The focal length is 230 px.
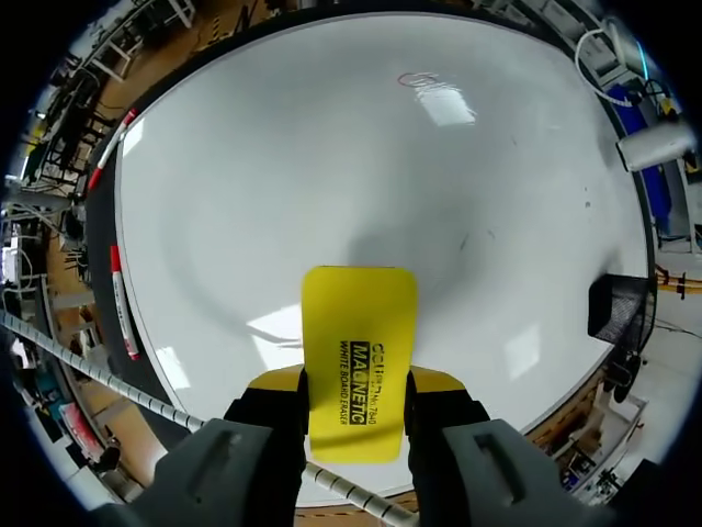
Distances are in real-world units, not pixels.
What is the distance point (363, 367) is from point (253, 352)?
124 millimetres

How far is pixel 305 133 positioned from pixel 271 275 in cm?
11.9

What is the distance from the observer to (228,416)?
56 mm

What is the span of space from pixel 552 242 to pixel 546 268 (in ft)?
0.095

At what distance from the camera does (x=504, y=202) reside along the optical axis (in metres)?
0.171

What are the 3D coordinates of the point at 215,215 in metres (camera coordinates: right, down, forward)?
(-0.120, -0.045, 0.166)

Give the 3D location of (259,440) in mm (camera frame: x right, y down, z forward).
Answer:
(-27, 48, 47)

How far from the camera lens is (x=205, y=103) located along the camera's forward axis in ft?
0.526

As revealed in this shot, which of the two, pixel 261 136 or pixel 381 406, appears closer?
pixel 381 406

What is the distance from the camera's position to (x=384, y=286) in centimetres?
9.1

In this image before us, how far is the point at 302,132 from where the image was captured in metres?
0.165

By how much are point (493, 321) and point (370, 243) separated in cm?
12.8

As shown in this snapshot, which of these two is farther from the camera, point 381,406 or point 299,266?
point 299,266

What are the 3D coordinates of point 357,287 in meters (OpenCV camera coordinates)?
(0.000, 0.007, 0.091)

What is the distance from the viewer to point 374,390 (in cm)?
9.0

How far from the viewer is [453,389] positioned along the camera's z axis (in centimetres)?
7.7

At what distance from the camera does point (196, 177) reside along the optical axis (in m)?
0.164

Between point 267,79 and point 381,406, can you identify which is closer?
point 381,406

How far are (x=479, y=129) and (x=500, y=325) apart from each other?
18.5 centimetres

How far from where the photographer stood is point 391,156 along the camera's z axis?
0.168 metres
